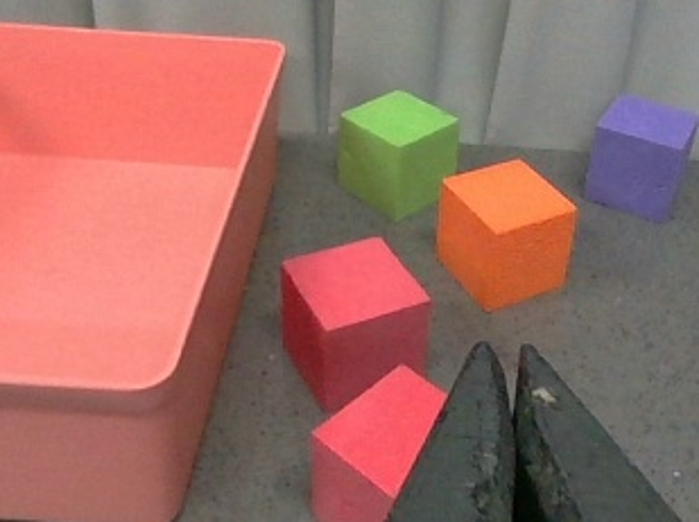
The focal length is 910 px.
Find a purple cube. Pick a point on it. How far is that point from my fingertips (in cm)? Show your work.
Where the fingertips would meet: at (499, 375), depth ≈ 10.2 cm
Purple cube: at (643, 136), depth ≈ 62.2 cm
Forward = object depth − fingertip depth = 62.2 − 10.2 = 52.0 cm
Right of the fingertips ≈ 15.2 cm
Down from the fingertips ≈ -7.0 cm
Distance = √(forward² + right² + down²) = √(52.0² + 15.2² + (-7.0)²) = 54.6 cm
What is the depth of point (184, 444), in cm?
40.1
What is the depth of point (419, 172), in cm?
62.2
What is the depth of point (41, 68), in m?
0.631
